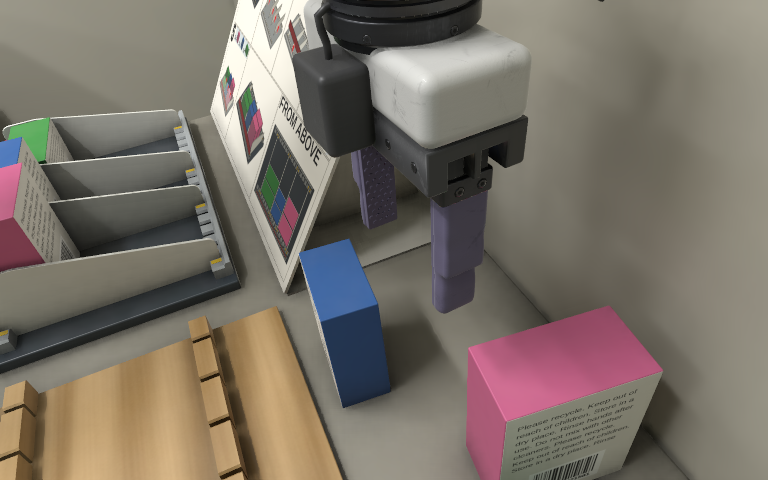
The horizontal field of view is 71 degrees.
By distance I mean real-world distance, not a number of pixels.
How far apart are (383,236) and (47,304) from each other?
31.8 cm

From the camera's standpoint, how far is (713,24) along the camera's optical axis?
23.8 cm

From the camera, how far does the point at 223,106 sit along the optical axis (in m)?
0.747

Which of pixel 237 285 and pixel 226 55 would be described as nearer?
pixel 237 285

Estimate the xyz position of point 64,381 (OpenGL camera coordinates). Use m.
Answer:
(-0.274, -0.122, -0.461)

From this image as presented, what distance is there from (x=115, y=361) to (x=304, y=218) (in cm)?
20.8

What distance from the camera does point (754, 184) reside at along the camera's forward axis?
24.5 centimetres

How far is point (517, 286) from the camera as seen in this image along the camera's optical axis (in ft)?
1.649

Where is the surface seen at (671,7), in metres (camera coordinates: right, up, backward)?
(0.136, 0.110, -0.255)

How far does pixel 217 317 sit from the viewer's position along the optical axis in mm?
500

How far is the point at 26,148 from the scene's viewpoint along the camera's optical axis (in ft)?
1.823

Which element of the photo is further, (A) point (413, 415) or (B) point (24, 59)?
(B) point (24, 59)

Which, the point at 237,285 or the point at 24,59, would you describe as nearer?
the point at 237,285

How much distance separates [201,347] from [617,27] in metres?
0.373

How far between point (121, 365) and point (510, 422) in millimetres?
342

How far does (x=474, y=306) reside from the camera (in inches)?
18.98

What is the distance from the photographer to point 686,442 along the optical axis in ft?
1.149

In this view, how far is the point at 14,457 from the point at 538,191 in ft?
1.404

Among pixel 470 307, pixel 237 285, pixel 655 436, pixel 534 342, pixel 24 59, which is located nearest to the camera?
pixel 534 342

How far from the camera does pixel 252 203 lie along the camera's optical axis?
607 millimetres

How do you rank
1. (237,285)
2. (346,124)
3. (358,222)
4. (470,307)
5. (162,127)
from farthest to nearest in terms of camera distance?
1. (162,127)
2. (358,222)
3. (237,285)
4. (470,307)
5. (346,124)

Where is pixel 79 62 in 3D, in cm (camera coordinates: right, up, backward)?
(-91.6, 53.4, -161.4)

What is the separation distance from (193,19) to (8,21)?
49.0cm
